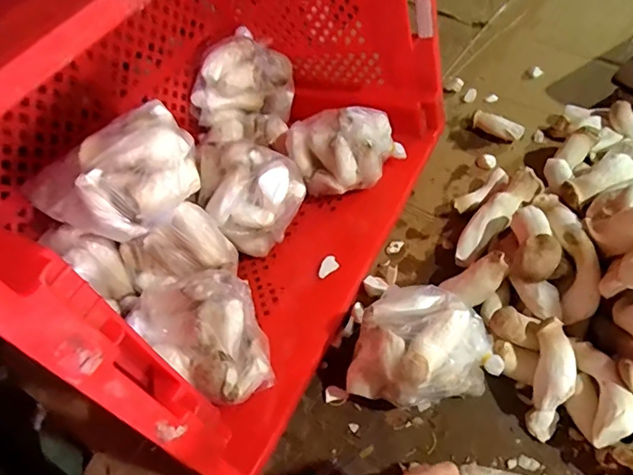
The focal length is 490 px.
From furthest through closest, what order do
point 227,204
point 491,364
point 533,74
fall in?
point 533,74, point 227,204, point 491,364

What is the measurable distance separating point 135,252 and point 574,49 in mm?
805

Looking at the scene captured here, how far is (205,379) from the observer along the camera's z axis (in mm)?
482

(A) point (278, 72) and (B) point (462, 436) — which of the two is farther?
(A) point (278, 72)

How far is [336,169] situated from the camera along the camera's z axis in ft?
2.202

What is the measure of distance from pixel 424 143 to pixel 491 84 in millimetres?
200

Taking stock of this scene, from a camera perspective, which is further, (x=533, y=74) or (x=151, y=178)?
(x=533, y=74)

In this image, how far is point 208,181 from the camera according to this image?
25.33 inches

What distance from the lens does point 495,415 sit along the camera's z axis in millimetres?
514

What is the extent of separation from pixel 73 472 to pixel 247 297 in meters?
0.273

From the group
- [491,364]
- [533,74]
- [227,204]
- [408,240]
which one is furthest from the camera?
[533,74]

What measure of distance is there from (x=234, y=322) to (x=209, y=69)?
36.1 cm

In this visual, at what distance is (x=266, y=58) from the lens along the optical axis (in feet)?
2.440

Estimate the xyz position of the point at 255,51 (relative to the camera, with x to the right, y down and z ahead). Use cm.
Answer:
(-8.5, -26.3, 73.1)

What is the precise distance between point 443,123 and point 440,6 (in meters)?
0.358

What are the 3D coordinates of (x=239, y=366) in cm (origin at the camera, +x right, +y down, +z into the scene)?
(-8.0, 13.6, 51.8)

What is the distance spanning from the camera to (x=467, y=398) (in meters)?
0.527

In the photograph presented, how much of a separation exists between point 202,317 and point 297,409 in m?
0.154

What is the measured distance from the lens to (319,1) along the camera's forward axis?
26.26 inches

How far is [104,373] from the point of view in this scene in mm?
316

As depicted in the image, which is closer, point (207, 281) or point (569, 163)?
point (207, 281)

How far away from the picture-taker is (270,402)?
0.538 metres

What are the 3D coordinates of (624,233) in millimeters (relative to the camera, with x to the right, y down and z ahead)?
(326, -5, 494)
